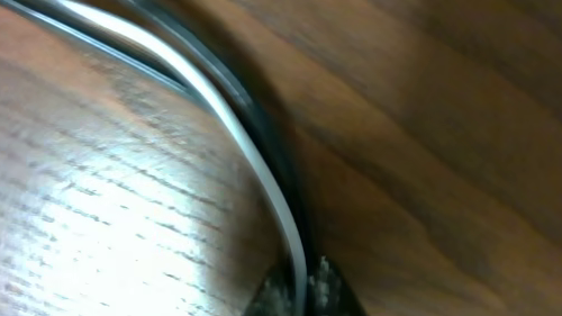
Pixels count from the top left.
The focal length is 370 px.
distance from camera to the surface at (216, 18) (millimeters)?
84 mm

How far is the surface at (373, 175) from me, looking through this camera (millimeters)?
91 mm

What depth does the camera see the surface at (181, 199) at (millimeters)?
92 mm

